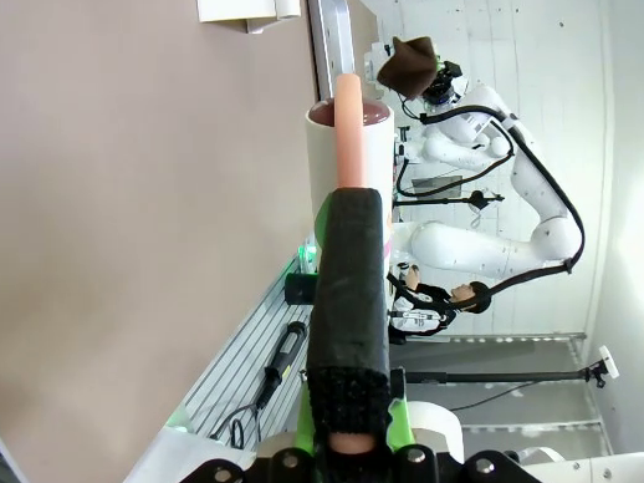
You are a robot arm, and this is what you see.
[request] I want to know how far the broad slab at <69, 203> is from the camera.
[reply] 26.1 centimeters
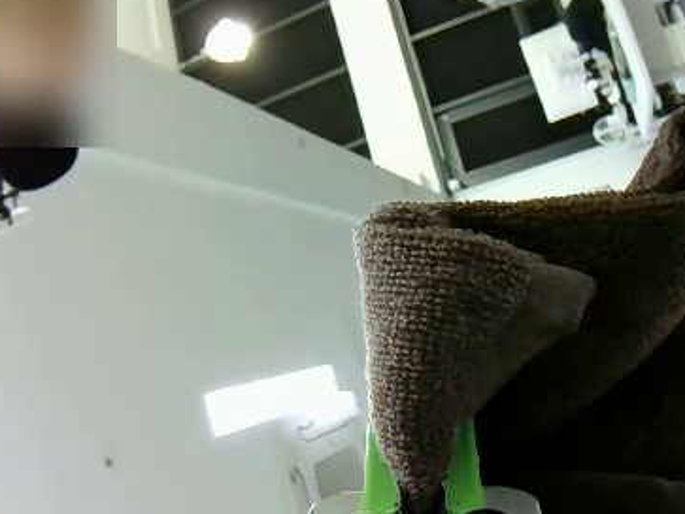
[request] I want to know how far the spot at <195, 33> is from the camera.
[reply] 681.3 centimeters
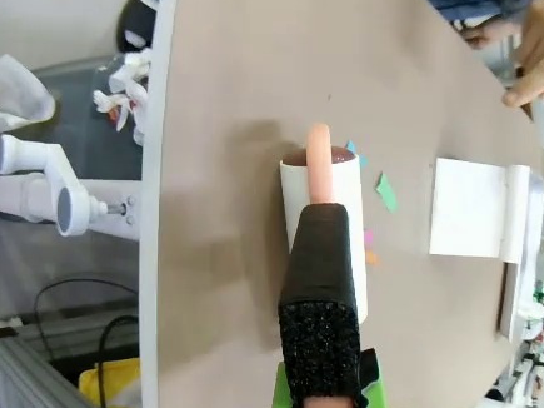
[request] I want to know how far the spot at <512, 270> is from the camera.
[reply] 78.1 centimeters
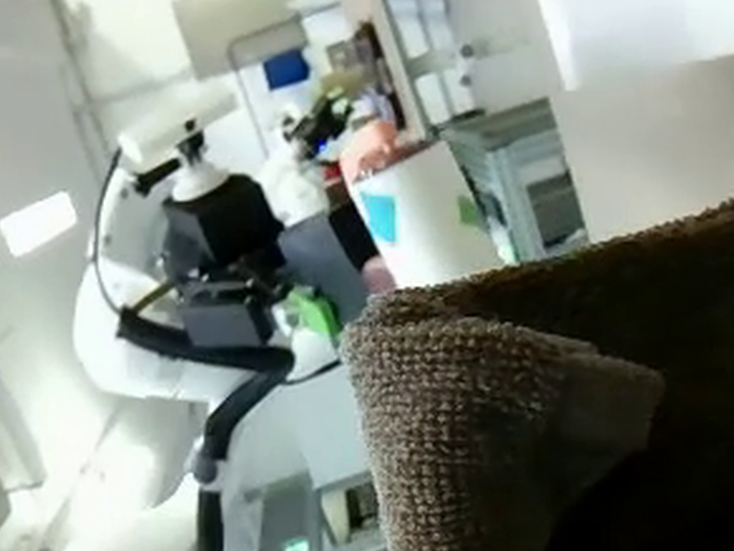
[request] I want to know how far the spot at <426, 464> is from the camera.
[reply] 11.4 centimeters
